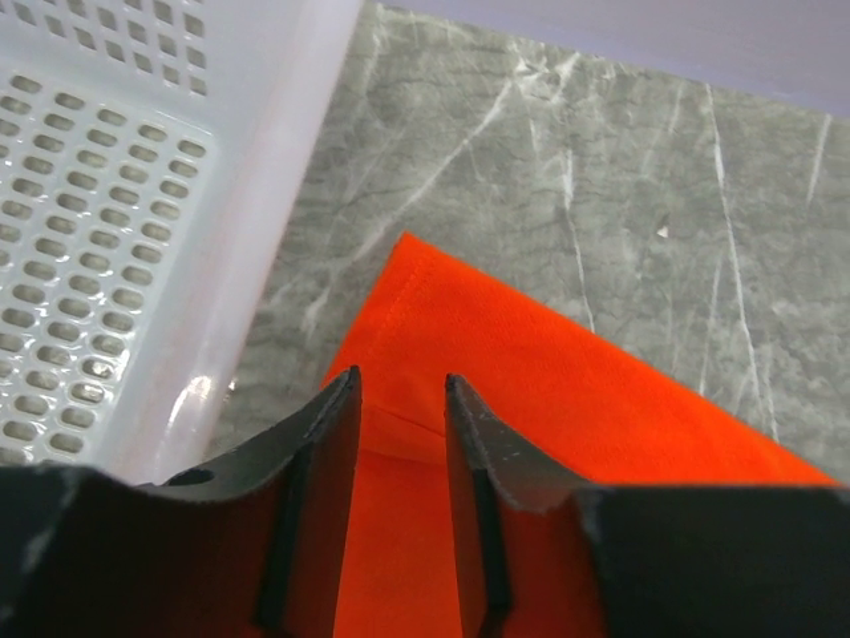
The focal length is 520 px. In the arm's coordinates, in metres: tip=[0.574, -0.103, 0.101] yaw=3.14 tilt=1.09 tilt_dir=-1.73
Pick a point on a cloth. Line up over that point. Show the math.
Cloth: pixel (606, 415)
Going straight down, the gripper lands at: (359, 395)
Error right in the picture ≈ 0.117 m
Error up in the picture ≈ -0.007 m
Picture right, in the arm's axes = (cos(yaw), sin(yaw)) = (cos(3.14), sin(3.14)) = (-1.000, 0.002)
Picture up, in the arm's axes = (-sin(yaw), cos(yaw)) = (-0.002, -1.000)
Move = error right × picture right + error up × picture up = 0.117 × (-1.000, 0.002) + (-0.007) × (-0.002, -1.000) = (-0.117, 0.007) m
New position = tip + move = (0.574, -0.103) + (-0.117, 0.007) = (0.457, -0.096) m
Length of the move = √((-0.117)² + 0.007²) = 0.117 m
Lined up to begin with (within 0.02 m)? 0.117 ≥ 0.02, so no
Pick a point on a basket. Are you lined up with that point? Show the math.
Basket: pixel (161, 120)
Going straight down, the gripper lands at: (359, 395)
Error right in the picture ≈ -0.088 m
Error up in the picture ≈ 0.110 m
Picture right, in the arm's axes = (cos(yaw), sin(yaw)) = (cos(3.14), sin(3.14)) = (-1.000, 0.002)
Picture up, in the arm's axes = (-sin(yaw), cos(yaw)) = (-0.002, -1.000)
Move = error right × picture right + error up × picture up = -0.088 × (-1.000, 0.002) + 0.110 × (-0.002, -1.000) = (0.088, -0.110) m
New position = tip + move = (0.574, -0.103) + (0.088, -0.110) = (0.662, -0.213) m
Length of the move = √(0.088² + (-0.110)²) = 0.141 m
Lined up (within 0.02 m)? 0.141 ≥ 0.02, so no
